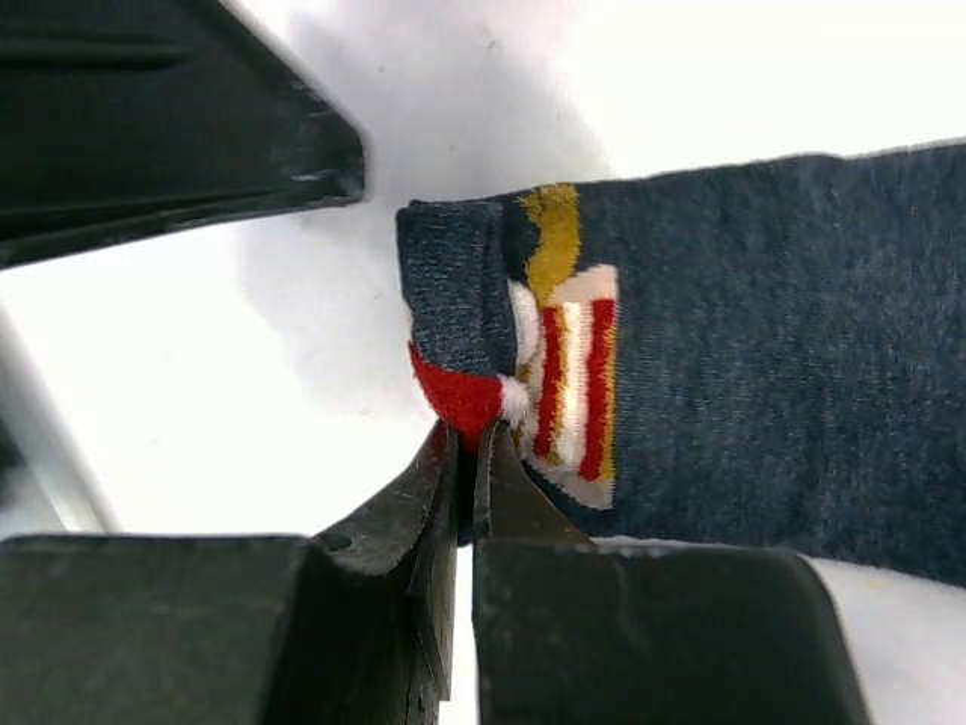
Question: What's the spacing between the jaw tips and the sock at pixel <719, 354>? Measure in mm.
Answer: Approximately 62 millimetres

